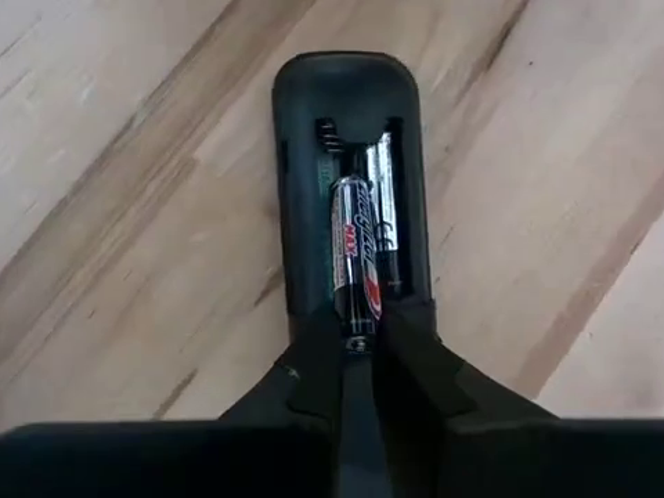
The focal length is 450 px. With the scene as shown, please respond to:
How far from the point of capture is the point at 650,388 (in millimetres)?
159

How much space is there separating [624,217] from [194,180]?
0.142 meters

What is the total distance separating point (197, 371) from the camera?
0.409ft

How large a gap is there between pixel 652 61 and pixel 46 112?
0.192 metres

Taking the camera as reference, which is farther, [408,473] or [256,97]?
[256,97]

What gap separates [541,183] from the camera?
0.486 feet

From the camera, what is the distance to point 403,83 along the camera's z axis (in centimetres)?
11.3

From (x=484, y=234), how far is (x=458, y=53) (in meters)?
0.057

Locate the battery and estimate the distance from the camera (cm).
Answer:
[357,263], 10.4 cm

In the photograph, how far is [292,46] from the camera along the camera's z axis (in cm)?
13.0

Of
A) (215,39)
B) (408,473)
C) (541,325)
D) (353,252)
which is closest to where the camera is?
(408,473)

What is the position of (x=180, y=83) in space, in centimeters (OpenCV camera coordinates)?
(-4.2, -4.6, 12.3)

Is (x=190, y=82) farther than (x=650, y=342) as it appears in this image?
No

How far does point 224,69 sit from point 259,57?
1.1cm

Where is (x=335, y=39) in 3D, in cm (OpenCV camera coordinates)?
(0.1, -6.2, 13.2)

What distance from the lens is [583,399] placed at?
0.501ft

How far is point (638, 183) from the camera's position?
0.157 meters

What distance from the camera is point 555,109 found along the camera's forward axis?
0.489 feet
